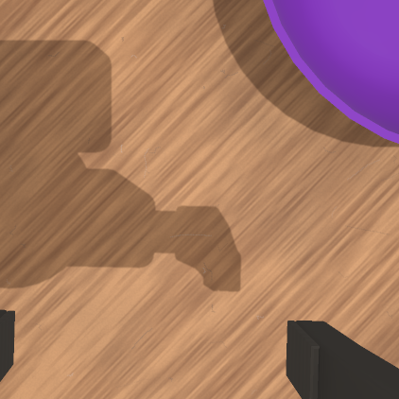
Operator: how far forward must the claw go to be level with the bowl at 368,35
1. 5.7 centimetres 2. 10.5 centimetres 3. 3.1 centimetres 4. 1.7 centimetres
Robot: 1
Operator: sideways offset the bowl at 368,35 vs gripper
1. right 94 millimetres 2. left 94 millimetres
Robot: 1
